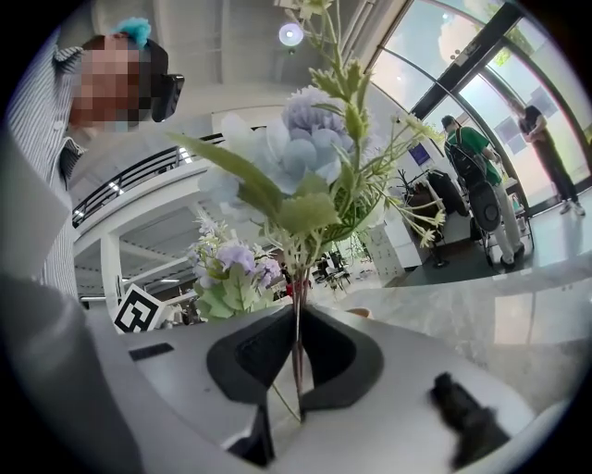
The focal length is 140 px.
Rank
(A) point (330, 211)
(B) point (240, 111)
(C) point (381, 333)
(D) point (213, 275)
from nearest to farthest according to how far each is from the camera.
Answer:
(C) point (381, 333) < (A) point (330, 211) < (D) point (213, 275) < (B) point (240, 111)

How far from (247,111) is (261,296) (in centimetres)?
430.0

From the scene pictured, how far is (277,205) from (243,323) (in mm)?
75

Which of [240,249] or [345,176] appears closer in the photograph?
[345,176]

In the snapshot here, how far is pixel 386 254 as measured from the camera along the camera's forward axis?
3043 mm

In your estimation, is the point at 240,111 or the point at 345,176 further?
the point at 240,111

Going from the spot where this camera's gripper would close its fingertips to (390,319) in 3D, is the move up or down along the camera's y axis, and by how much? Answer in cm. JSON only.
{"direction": "down", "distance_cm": 22.8}

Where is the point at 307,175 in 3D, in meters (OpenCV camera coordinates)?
(0.006, -0.040, 0.085)

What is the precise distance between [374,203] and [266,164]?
0.09 meters

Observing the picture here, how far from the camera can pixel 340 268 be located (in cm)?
479.1

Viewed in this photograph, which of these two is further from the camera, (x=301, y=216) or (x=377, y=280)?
(x=377, y=280)

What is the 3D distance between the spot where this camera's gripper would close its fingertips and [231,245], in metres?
0.13

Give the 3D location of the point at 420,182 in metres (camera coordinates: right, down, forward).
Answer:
(2.167, -0.970, 1.937)

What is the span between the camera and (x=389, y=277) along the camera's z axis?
122.67 inches

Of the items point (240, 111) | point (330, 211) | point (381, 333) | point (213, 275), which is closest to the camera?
point (381, 333)

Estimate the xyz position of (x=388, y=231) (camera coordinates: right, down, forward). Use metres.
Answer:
(1.984, -0.117, 2.809)

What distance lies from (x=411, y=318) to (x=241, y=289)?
0.49 m

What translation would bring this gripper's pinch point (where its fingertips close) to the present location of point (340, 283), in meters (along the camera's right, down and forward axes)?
(1.402, 1.496, 4.312)

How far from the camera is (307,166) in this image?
0.291 feet

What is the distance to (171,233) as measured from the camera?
2.58 metres

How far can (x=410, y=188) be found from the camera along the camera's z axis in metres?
1.98

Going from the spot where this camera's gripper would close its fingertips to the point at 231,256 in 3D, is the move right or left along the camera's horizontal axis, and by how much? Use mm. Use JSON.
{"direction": "left", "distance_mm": 83}

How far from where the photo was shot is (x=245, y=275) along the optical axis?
7.04 inches

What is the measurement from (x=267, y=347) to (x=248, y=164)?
4.27 inches

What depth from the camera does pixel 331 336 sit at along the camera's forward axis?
0.07 metres

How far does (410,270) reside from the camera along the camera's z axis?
251.1cm

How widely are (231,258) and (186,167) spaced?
2.30 m
